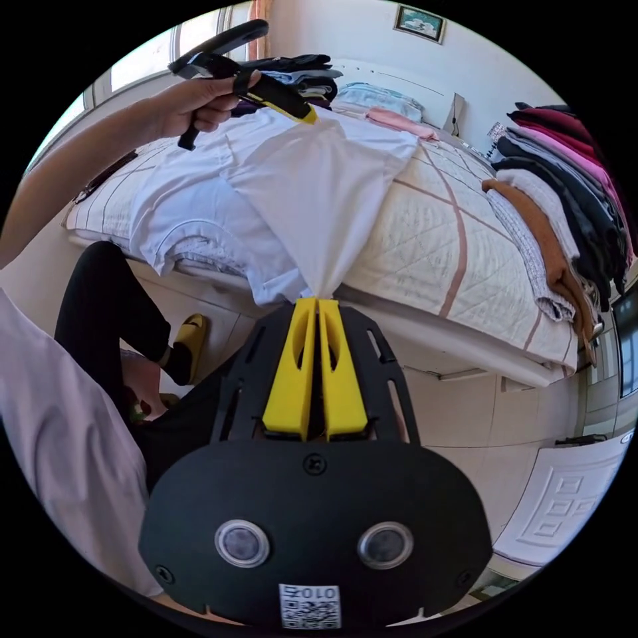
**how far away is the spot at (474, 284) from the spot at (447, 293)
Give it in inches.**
1.5

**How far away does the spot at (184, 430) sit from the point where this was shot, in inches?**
5.8

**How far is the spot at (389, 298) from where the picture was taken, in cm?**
18.7

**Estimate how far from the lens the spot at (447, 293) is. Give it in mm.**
173

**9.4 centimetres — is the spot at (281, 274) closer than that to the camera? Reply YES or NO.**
NO

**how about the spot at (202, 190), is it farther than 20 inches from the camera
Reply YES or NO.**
NO

